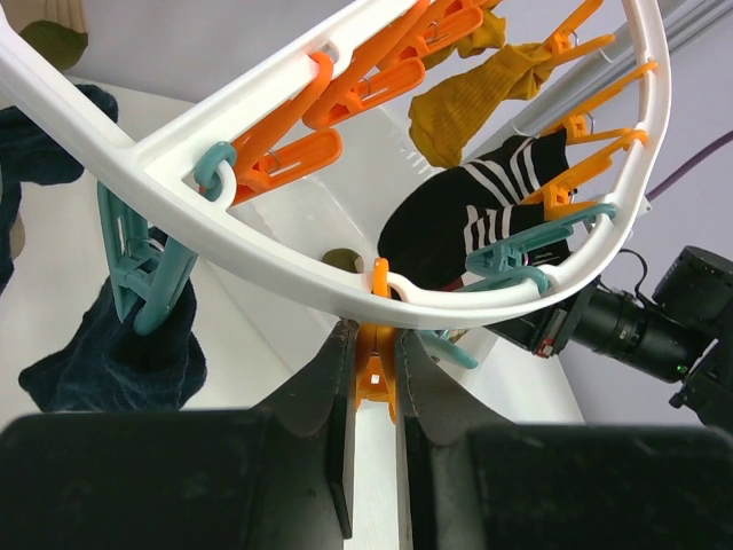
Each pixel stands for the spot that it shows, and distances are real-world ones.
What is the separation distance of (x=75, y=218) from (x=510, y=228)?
15.54 inches

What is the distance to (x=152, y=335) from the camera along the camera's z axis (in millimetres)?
150

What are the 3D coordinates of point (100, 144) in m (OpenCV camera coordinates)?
(-0.059, -0.028, 0.096)

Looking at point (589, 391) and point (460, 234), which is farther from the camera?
point (589, 391)

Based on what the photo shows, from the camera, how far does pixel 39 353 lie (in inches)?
14.16

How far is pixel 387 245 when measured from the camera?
329 millimetres

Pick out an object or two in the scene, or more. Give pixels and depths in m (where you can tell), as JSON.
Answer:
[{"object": "navy sock", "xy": [115, 355]}, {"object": "black striped sock", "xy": [481, 218], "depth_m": 0.293}, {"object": "orange clip", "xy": [376, 378], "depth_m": 0.140}, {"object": "mustard sock", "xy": [470, 97]}]

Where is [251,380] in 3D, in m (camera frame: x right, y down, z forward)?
(-0.124, 0.108, 0.458)

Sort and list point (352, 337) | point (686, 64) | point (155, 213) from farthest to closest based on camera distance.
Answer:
point (686, 64) → point (352, 337) → point (155, 213)

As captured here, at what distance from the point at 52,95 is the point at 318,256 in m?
0.485

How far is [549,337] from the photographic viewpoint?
16.00 inches

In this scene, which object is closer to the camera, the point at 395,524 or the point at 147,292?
the point at 147,292

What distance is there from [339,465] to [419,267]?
9.67 inches

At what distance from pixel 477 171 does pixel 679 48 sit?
64.1 cm

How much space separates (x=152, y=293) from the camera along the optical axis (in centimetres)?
13.5

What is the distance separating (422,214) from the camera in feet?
1.038

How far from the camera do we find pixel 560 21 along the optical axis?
601 millimetres

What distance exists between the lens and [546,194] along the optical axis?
247mm
